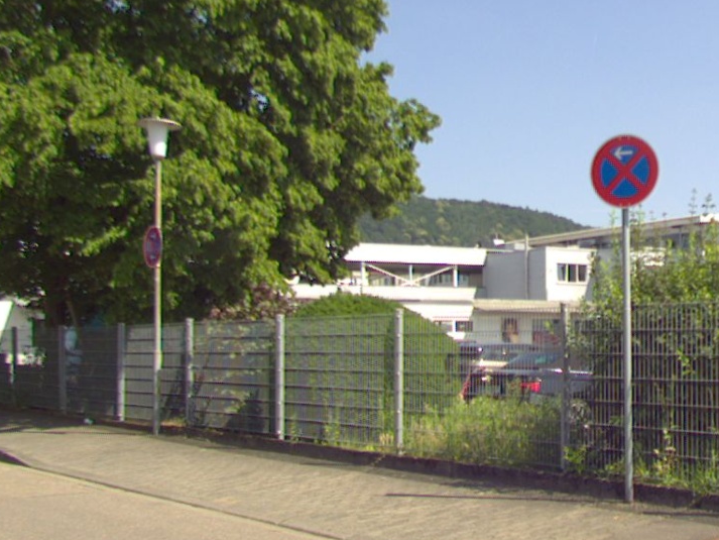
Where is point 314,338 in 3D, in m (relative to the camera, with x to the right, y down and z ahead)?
(-0.52, 0.83, 12.80)

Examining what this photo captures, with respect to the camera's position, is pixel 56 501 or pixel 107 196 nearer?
pixel 56 501

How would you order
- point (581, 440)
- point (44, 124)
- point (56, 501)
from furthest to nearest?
point (44, 124) > point (56, 501) > point (581, 440)

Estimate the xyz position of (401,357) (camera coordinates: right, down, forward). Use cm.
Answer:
(55, 107, 1278)

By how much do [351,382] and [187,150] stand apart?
748 cm

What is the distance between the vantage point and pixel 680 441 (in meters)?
8.17

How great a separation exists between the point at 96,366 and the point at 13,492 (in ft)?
32.5

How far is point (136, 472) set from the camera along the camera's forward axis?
40.3 feet

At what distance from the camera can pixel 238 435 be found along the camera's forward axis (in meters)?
14.7

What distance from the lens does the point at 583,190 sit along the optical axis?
8112 mm

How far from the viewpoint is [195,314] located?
60.6 ft

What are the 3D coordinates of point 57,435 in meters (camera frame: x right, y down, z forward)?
(-4.55, 2.52, 16.78)

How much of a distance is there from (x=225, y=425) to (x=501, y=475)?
6123mm

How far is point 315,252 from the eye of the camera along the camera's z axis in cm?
1975

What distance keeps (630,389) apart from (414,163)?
12.1 meters

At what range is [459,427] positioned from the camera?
10.2m

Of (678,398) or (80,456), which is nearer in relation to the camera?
(678,398)

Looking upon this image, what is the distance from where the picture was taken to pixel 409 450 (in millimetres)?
10684

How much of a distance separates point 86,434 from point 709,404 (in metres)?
11.2

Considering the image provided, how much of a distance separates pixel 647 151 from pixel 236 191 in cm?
996

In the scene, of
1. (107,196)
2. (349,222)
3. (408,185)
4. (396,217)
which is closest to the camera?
(107,196)

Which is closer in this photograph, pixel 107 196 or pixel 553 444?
pixel 553 444

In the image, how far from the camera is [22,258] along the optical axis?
1873 cm
